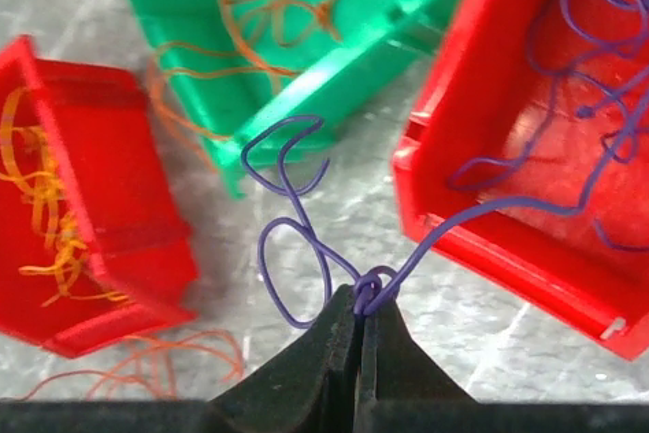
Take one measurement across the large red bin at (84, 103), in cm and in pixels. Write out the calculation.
Actual size ≈ 18.6 cm
Edges: (8, 47), (109, 344)
Size in the image = √((109 - 8)² + (344 - 47)²) = 314 px
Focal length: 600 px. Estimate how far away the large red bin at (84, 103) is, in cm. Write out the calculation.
Depth = focal length × actual size / size in the image = 600 × 18.6 / 314 = 35.5 cm
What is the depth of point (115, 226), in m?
0.33
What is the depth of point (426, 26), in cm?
23.8
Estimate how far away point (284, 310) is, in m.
0.36
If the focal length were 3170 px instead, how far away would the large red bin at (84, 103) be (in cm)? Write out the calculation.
Depth = focal length × actual size / size in the image = 3170 × 18.6 / 314 = 187.8 cm
